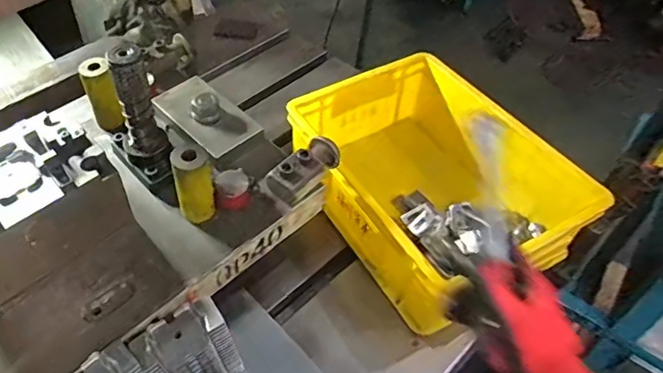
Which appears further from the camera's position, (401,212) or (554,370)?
(401,212)

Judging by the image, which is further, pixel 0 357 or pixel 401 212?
pixel 401 212

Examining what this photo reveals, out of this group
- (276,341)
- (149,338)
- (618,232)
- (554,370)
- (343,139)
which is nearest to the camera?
(554,370)

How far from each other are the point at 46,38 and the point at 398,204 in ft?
3.15

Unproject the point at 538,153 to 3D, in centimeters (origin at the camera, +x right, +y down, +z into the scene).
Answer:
(26.6, -4.8, 73.1)

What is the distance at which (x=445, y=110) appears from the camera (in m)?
0.86

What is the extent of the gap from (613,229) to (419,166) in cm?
37.2

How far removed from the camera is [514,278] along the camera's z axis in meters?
0.47

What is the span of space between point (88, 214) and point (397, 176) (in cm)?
49.7

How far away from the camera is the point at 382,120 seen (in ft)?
2.96

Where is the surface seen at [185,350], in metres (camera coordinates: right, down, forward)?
(-0.145, 0.159, 0.495)

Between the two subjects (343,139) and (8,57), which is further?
(8,57)

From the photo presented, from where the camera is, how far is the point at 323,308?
0.67 metres

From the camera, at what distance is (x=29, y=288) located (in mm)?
506

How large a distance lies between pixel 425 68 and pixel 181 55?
39.1 centimetres

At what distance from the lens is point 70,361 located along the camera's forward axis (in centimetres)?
46.5

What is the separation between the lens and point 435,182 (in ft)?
2.83

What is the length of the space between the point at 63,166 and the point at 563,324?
0.48 meters

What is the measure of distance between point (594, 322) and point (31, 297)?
96.1 cm

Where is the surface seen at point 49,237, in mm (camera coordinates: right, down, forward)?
(-308, 57, 518)

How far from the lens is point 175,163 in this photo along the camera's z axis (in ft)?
1.69

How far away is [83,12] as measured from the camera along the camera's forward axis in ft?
3.61

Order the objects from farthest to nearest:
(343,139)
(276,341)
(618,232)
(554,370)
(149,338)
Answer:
(618,232) → (343,139) → (276,341) → (149,338) → (554,370)
